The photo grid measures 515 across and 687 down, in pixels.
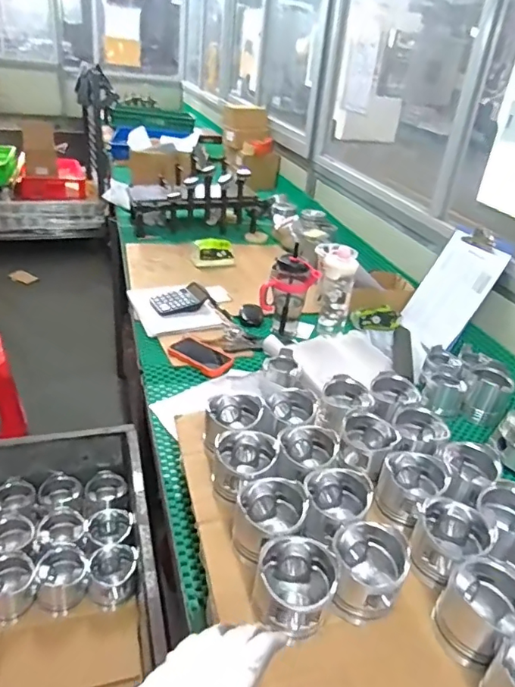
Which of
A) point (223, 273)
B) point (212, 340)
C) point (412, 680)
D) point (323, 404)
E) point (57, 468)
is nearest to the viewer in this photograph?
point (412, 680)

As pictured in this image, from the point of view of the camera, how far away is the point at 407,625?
0.633 m

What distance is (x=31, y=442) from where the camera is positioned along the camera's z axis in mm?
1158

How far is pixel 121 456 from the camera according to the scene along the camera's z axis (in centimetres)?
122.8

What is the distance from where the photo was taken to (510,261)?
1.344 metres

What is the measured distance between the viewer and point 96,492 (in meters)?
1.209

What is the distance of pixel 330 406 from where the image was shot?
0.890 metres

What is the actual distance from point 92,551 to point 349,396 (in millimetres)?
643

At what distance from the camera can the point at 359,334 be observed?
149.2 centimetres

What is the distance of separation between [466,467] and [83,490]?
2.788ft

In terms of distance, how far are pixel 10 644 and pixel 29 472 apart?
351mm

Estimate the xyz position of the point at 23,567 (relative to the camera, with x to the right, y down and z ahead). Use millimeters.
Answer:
(-456, 436, 986)

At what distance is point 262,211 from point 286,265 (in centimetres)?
128.3

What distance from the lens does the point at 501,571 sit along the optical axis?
61.4cm

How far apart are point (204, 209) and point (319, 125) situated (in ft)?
2.606

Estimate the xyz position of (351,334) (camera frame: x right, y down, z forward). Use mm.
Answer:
(273, -25, 1480)

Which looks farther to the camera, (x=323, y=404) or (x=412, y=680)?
(x=323, y=404)

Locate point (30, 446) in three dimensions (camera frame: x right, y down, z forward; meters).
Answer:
(-0.521, 0.236, 1.163)

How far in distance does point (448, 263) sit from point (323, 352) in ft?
1.634

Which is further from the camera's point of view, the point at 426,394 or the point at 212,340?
the point at 212,340

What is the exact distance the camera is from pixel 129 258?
183.5cm

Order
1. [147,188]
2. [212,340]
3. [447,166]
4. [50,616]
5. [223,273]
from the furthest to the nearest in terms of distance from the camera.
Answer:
[147,188] > [223,273] > [447,166] > [212,340] > [50,616]

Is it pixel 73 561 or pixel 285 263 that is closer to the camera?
pixel 73 561
